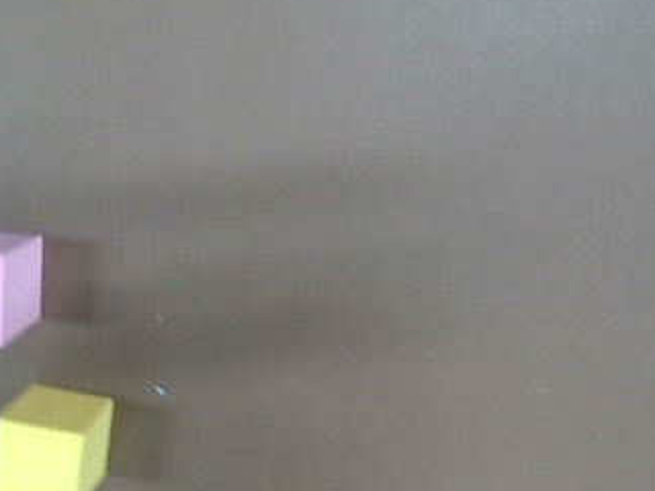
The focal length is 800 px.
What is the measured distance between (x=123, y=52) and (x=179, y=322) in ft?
0.630

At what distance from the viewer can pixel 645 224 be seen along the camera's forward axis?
1.768 feet

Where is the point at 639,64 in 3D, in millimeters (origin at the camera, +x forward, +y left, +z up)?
(516, -210, 122)

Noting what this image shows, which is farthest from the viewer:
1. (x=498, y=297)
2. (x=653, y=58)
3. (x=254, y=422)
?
(x=254, y=422)

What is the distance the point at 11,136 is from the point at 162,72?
11.6cm

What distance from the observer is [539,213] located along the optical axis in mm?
544

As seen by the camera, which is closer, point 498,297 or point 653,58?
point 653,58

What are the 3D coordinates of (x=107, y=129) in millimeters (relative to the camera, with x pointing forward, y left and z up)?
(558, 150, 79)

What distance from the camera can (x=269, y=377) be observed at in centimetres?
58.8

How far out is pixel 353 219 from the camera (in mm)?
557

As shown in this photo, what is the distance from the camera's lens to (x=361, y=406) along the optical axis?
0.587 metres

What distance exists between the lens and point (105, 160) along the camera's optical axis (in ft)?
1.846

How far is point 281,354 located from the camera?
1.914 ft

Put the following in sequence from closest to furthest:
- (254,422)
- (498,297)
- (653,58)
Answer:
1. (653,58)
2. (498,297)
3. (254,422)

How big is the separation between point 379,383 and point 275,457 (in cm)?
9.9

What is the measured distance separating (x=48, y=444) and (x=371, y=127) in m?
0.307

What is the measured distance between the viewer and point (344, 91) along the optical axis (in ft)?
1.764

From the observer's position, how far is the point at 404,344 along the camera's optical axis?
1.881 ft

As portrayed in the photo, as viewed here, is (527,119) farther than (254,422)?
No

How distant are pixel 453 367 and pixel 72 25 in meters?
0.354

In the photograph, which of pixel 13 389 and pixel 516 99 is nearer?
pixel 516 99

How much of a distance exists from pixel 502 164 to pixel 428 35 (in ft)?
0.329

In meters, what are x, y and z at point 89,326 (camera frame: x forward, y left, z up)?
(0.591, 0.172, -0.059)
